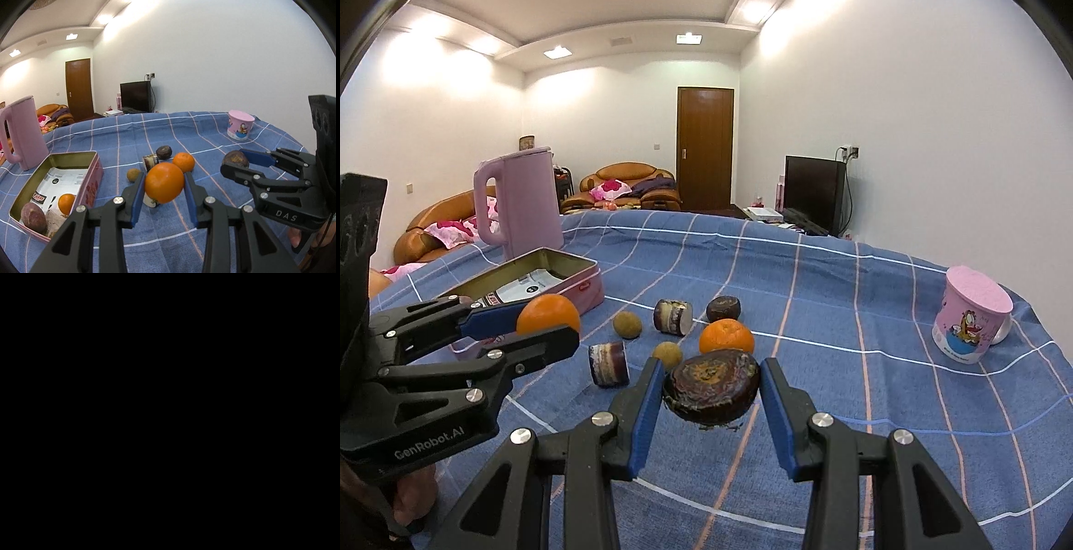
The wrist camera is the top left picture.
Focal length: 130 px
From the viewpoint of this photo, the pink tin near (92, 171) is 7.7 inches away.
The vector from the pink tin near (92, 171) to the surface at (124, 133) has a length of 8.4 inches.
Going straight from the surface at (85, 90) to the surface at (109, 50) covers 71.6 inches.
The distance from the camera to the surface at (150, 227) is 5.8 inches.
